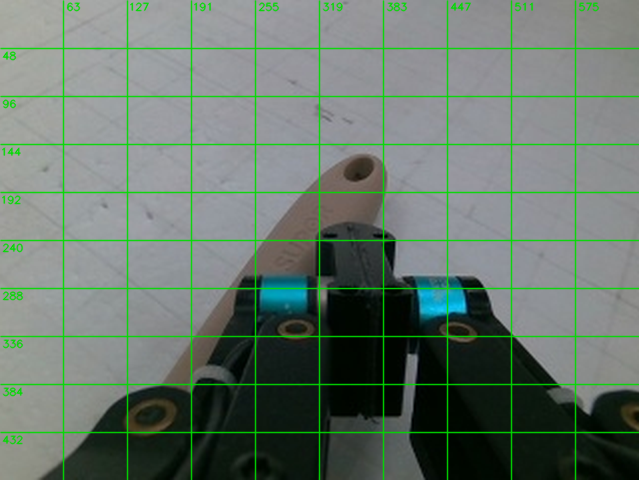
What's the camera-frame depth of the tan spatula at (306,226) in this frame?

about 107 mm

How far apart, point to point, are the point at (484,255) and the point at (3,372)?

about 133 mm

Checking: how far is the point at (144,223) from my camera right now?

about 128 mm

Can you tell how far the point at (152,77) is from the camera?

about 165 mm

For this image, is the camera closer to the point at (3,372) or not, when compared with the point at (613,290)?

yes

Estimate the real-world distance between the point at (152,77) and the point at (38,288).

about 93 mm

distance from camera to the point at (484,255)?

about 134 mm

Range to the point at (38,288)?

about 113 mm

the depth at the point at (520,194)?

about 149 mm

